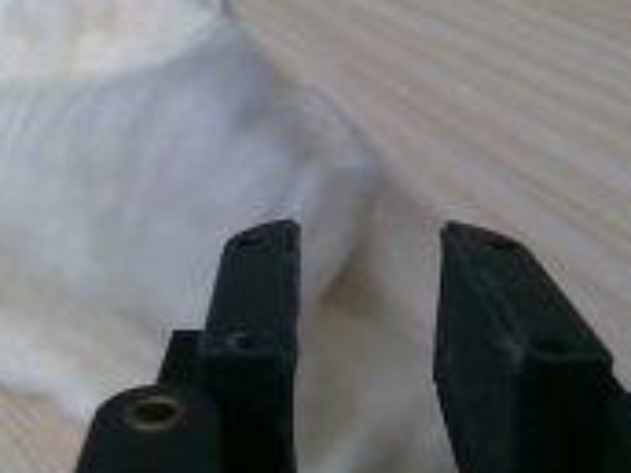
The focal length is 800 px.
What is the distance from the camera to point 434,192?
7.01 inches

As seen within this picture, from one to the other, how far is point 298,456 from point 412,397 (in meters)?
0.024

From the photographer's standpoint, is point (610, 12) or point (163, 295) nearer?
point (163, 295)

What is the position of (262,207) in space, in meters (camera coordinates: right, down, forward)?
(-0.009, -0.005, 0.140)

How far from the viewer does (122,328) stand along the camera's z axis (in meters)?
0.150

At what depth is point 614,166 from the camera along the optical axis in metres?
0.178

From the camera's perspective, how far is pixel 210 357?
0.241ft

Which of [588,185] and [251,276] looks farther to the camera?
[588,185]

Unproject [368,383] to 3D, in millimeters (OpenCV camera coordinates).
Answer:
(10, 28, 155)

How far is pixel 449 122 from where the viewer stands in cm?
18.8

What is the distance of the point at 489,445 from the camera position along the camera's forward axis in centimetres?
8.0

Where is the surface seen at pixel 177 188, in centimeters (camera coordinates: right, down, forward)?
(-2.5, -0.9, 14.4)

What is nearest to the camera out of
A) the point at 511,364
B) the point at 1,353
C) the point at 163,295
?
the point at 511,364

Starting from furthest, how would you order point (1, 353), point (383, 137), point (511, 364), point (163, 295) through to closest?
point (383, 137)
point (1, 353)
point (163, 295)
point (511, 364)

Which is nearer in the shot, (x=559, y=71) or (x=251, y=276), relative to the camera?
(x=251, y=276)

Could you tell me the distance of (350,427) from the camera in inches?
5.94

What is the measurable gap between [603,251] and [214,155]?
8.3cm

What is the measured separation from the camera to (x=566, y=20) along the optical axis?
20.3cm

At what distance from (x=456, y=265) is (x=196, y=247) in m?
0.060

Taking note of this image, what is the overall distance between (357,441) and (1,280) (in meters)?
0.080

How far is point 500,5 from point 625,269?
0.265ft

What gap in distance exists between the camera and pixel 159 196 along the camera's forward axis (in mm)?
145
